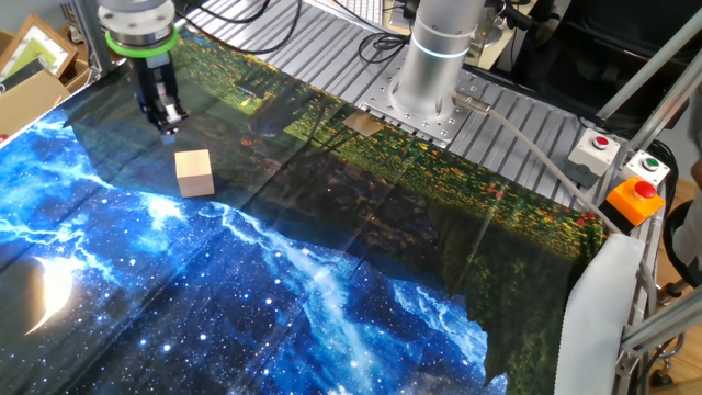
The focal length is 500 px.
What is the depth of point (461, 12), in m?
0.937
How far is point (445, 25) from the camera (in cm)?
96.2
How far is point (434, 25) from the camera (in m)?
0.971
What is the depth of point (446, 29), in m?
0.966
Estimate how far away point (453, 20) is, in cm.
95.0
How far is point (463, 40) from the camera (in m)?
0.993
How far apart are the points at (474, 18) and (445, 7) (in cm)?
6.6
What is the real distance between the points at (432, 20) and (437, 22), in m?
0.010
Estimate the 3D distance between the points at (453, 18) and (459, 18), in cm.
1.0
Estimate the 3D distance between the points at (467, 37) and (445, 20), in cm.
7.0
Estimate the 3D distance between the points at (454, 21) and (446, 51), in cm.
6.8
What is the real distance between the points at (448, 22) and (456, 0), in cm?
4.6
